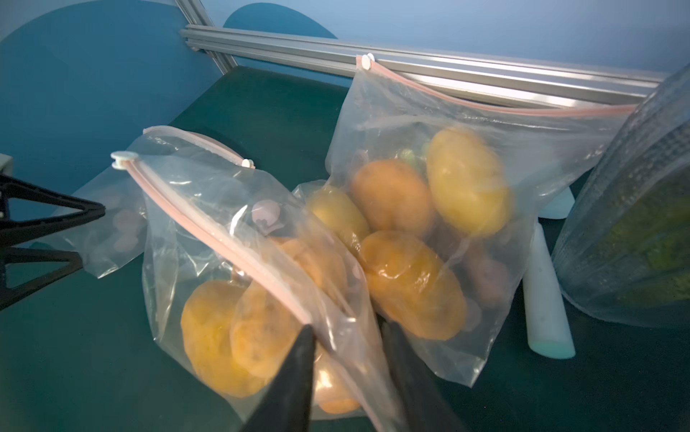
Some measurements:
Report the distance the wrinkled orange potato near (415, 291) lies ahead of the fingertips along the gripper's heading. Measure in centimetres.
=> Approx. 6.2 centimeters.
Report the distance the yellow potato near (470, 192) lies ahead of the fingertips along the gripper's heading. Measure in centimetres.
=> Approx. 10.3 centimeters.
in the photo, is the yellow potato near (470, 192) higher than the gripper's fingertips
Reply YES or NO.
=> YES.
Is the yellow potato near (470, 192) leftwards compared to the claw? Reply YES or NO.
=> NO.
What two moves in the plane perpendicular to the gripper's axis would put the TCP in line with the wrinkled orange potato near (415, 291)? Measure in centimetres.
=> Right: 4.8 centimeters / down: 3.6 centimeters.
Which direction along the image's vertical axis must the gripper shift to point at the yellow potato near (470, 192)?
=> Up.
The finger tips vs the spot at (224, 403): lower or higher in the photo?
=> Higher.
